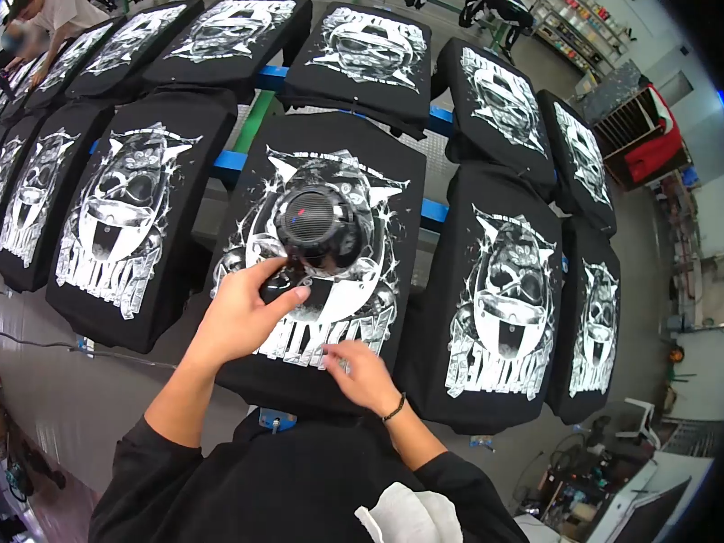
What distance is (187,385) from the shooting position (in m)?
0.22

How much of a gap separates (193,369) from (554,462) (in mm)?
2771

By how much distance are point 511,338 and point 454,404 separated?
0.716 ft

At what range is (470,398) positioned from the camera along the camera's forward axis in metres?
0.57

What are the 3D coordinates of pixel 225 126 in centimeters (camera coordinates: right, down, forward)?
(-32.8, -36.3, 56.1)

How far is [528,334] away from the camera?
2.056 ft

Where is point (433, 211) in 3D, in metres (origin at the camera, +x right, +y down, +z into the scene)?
(0.184, -0.151, 0.684)

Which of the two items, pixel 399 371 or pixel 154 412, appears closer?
pixel 154 412

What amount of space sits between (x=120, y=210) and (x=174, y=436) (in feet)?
1.76

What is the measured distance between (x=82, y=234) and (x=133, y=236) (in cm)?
18.9

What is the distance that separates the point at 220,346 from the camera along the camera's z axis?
0.23m

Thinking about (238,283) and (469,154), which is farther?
(469,154)

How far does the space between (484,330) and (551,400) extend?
42.9cm

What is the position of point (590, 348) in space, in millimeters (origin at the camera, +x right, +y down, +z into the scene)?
(797, 258, 688)

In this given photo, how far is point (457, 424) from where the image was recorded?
567 mm

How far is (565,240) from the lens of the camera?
0.79 meters

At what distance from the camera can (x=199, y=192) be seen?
21.78 inches

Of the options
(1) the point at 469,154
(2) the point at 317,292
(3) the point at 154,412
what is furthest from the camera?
(1) the point at 469,154

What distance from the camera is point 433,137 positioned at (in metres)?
1.68

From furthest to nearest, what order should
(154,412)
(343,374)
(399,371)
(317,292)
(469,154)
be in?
(469,154), (399,371), (317,292), (343,374), (154,412)

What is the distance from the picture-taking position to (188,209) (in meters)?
0.52

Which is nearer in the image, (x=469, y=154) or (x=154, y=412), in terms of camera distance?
(x=154, y=412)

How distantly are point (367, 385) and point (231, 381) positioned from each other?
283 millimetres
